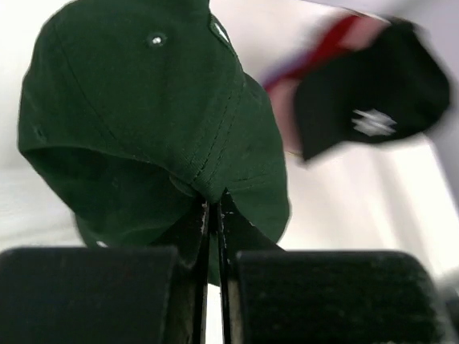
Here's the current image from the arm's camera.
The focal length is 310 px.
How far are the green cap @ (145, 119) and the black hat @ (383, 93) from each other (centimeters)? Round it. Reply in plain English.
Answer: Straight-line distance, the green cap @ (145, 119) to the black hat @ (383, 93): 37 cm.
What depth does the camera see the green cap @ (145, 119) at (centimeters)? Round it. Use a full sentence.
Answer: The green cap @ (145, 119) is at a depth of 12 cm.
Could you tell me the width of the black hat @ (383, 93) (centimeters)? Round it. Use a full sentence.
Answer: The width across the black hat @ (383, 93) works out to 13 cm.
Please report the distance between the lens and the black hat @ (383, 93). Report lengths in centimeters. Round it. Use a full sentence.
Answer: Relative to the camera, the black hat @ (383, 93) sits at a depth of 39 cm.
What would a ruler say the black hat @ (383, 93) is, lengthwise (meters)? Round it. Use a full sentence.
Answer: Based on the photo, the length of the black hat @ (383, 93) is estimated at 0.19 m.
